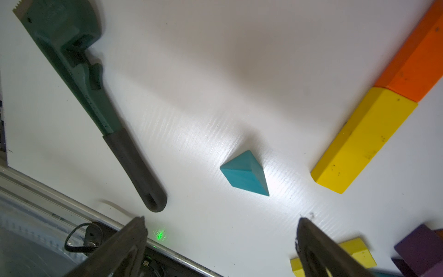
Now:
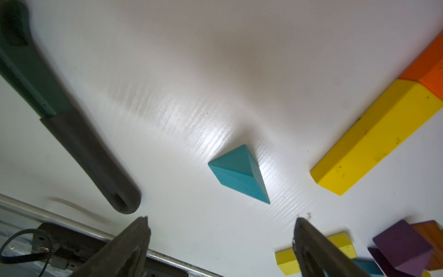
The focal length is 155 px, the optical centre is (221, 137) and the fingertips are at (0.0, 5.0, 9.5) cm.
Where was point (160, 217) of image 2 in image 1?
[182, 218]
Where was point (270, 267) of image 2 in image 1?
[285, 273]
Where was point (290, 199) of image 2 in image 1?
[294, 200]
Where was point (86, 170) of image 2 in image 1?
[129, 173]
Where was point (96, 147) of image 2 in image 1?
[137, 156]
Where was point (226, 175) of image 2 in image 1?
[233, 175]
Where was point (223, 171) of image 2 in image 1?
[232, 172]
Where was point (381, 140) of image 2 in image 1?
[367, 139]
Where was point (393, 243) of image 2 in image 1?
[417, 251]
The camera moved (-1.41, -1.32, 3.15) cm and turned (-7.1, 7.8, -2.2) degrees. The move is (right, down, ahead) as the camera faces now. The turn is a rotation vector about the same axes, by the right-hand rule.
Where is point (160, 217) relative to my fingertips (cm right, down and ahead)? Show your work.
In image 1: (182, 218)
Lens distortion: small
Without the rotation = (182, 218) rotated by (7.1, -7.8, 2.2) degrees = (159, 196)
Shift in y = 196 - 217 = -21 px
Pixels from centre = 196 - 137 = 59 px
Depth = (focal length * move down - pixels from centre * move ahead) / shift = (155 * (-1.32) - 59 * 3.15) / (-21) = (-204.6 - 185.85) / (-21) = -390.45 / (-21) = 18.6 cm
Right of the camera ~ -7.3 cm
Down from the camera ~ 8.9 cm
From the fingertips = (right, down, depth) - fingertips = (-7.3, 8.9, 18.6) - (0.0, 5.0, 9.5) = (-7.3, 3.9, 9.1) cm
Between the fingers? no
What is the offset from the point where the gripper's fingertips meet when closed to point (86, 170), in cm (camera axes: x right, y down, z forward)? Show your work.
In image 1: (129, 173)
Lens distortion: small
Without the rotation = (129, 173) rotated by (7.1, -7.8, 2.2) degrees = (99, 151)
Shift in y = 151 - 170 = -19 px
Pixels from centre = 151 - 137 = 14 px
Depth = (focal length * move down - pixels from centre * move ahead) / shift = (155 * (-1.32) - 14 * 3.15) / (-19) = (-204.6 - 44.1) / (-19) = -248.7 / (-19) = 13.1 cm
Right of the camera ~ -11.4 cm
Down from the camera ~ 2.5 cm
From the fingertips = (right, down, depth) - fingertips = (-11.4, 2.5, 13.1) - (0.0, 5.0, 9.5) = (-11.4, -2.5, 3.6) cm
Between the fingers? no
